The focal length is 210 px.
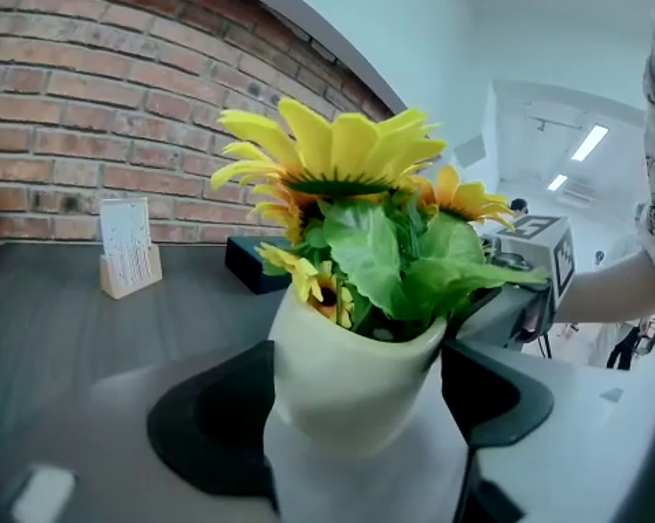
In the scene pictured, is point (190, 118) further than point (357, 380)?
Yes

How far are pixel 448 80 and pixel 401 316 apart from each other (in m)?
1.464

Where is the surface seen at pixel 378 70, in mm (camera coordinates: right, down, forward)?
(149, -633, 512)

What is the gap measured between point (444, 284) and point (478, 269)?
0.057ft

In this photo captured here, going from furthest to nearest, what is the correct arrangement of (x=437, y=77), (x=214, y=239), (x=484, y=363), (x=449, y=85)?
(x=449, y=85) → (x=437, y=77) → (x=214, y=239) → (x=484, y=363)

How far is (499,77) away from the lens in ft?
2.578

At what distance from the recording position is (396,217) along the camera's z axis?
9.6 centimetres

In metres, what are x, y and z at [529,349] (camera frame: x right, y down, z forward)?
(0.472, 0.226, 0.343)

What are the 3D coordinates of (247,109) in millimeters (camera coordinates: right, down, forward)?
(-224, -399, 462)

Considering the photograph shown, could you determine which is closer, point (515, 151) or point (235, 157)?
point (235, 157)

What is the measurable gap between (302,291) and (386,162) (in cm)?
6.1

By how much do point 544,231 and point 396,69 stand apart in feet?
2.643

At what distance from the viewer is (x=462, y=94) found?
3.019ft

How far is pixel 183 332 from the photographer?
9.72 inches

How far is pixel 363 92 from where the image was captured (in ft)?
2.187

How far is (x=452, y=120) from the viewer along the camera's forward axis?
99.7 cm

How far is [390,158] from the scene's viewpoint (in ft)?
0.233

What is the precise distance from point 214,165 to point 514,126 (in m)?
4.024

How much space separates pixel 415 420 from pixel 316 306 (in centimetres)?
19.6

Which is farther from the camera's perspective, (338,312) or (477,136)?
(477,136)

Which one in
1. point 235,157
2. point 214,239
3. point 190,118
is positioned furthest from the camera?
point 214,239

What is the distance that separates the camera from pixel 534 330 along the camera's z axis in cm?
12.4

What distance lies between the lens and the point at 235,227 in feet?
1.922
